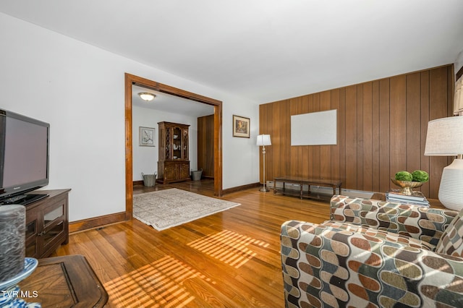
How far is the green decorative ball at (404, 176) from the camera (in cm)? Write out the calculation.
Edges: (394, 175), (412, 176)
True size ~ 17.4 cm
Size in pixels = sqrt((412 - 394)**2 + (176 - 175)**2) = 18 px
Focal length ~ 190 px
Depth = focal length * true size / size in pixels = 190 * 17.4 / 18 = 183.7 cm
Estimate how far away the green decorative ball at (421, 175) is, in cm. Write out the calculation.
Edges: (411, 175), (429, 175)
True size ~ 16.6 cm
Size in pixels = 429 - 411 = 18 px
Depth = focal length * true size / size in pixels = 190 * 16.6 / 18 = 175.2 cm
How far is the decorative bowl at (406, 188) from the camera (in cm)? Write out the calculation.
Edges: (391, 179), (424, 183)
True size ~ 32.8 cm
Size in pixels = sqrt((424 - 391)**2 + (183 - 179)**2) = 33 px
Depth = focal length * true size / size in pixels = 190 * 32.8 / 33 = 188.8 cm
